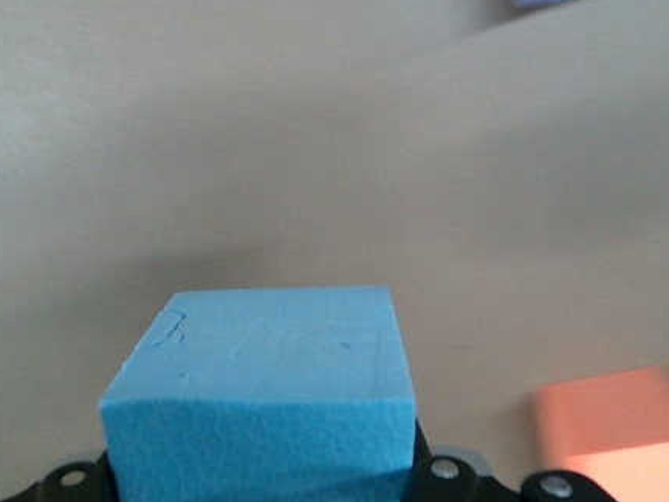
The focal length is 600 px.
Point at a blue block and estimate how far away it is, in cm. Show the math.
Location: (259, 414)
Opposite edges: (106, 430), (414, 424)
Size in pixels = sqrt((414 - 106)^2 + (430 - 424)^2) = 308 px
Actual size ≈ 5.9 cm
Depth = focal length * actual size / size in pixels = 600 * 5.9 / 308 = 11.5 cm
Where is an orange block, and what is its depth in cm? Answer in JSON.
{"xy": [627, 429], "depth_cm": 29.3}
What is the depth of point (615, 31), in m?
0.280
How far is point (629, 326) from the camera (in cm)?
32.2
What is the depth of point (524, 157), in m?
0.300
